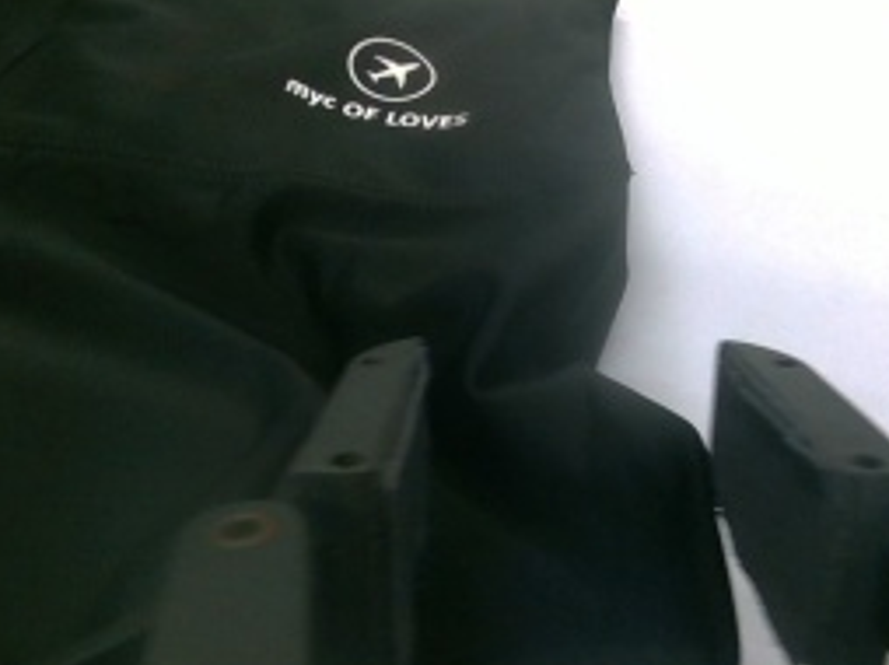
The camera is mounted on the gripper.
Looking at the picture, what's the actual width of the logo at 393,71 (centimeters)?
2 centimeters
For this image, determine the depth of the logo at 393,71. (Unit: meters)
0.19 meters
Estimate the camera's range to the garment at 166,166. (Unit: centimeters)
17 centimeters
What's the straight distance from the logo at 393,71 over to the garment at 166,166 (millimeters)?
60 millimeters
